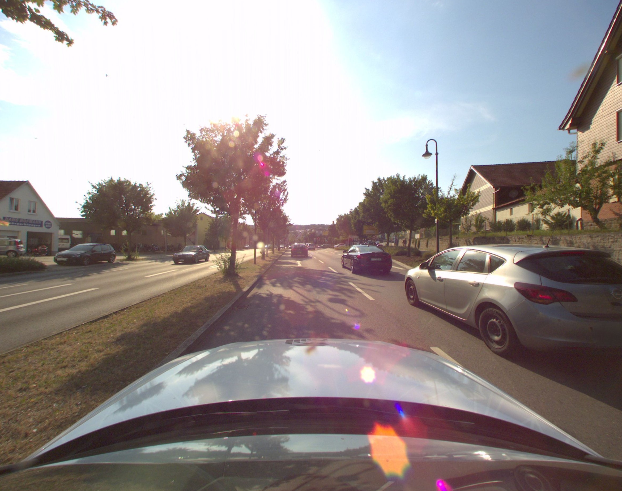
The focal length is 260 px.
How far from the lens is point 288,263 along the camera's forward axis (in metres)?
18.9

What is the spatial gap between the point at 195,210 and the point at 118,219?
1343cm

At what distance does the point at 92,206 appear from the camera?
20.1 m

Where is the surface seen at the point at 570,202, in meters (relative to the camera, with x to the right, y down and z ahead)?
(13.41, -2.20, 13.72)

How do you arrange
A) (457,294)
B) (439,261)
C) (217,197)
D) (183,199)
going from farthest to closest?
(183,199) → (217,197) → (439,261) → (457,294)

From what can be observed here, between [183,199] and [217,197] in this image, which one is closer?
[217,197]

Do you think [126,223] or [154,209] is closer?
[126,223]

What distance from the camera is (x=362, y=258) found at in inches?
462

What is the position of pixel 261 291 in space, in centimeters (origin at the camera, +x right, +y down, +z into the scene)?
(-158, 143, 810)

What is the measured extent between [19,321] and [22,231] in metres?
32.0

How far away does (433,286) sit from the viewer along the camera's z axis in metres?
5.08

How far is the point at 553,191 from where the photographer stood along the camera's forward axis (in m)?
14.6

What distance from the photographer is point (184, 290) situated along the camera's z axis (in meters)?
7.66

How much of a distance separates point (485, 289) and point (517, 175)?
33137 mm

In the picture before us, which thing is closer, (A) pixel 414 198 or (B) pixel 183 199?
(A) pixel 414 198

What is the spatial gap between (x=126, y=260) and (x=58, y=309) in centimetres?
1950

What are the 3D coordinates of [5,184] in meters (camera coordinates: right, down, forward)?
(-31.69, -6.26, 25.58)

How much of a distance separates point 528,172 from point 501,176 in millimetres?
2888

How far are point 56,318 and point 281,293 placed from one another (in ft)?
16.6

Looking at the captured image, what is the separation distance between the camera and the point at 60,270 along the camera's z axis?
14.9 metres

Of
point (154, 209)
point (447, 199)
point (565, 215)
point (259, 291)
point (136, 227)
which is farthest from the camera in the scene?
point (154, 209)

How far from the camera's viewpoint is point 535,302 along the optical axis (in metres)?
3.03

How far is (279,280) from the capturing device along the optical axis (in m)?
10.3
